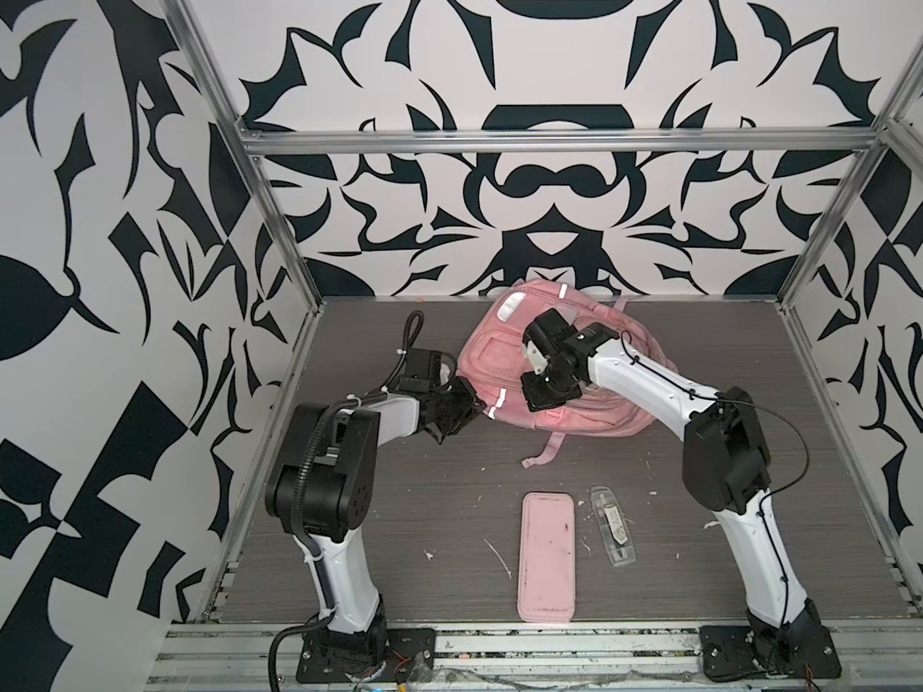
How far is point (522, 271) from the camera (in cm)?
122.5
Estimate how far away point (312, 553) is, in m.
0.54
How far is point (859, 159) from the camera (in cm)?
98.4
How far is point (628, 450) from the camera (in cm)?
97.8
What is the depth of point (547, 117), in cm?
95.6
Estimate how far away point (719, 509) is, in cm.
59.8
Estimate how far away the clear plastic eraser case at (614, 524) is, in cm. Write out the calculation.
Edges: (597, 484), (630, 565)
True size ≈ 14.5 cm
Apparent size = sqrt((630 - 597)^2 + (565 - 484)^2) = 87 px
Focal length ≈ 500 px
Distance = focal length * true size / apparent size = 500 * 14.5 / 87 = 83.3 cm
